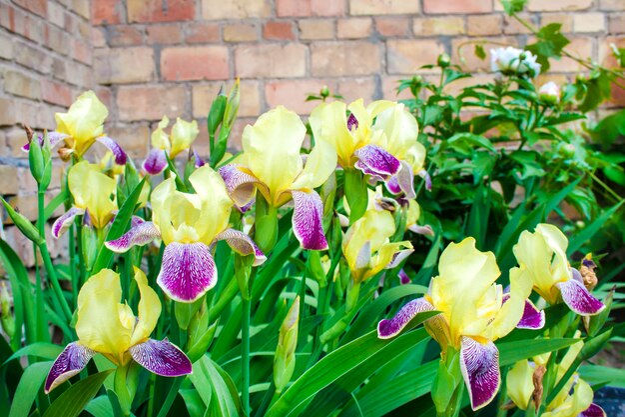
The true width of the iris flower near x=471, y=315 is 4.8 inches.
Of the pair the green leaf near x=118, y=227 and the yellow petal near x=275, y=149, the one farther out is the green leaf.
A ruler laid along the yellow petal near x=275, y=149 would read about 3.0 inches.
A string stretched from the iris flower near x=471, y=315 to the green stem near x=246, y=355 would measure 7.1 inches.
